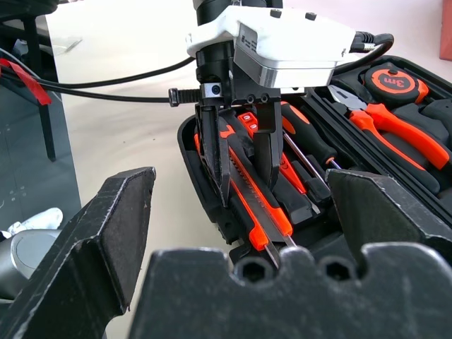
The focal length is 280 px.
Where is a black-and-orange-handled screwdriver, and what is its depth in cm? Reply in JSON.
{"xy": [300, 130], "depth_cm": 26.5}
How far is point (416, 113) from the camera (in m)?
0.273
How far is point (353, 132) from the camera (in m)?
0.254
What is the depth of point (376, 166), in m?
0.230
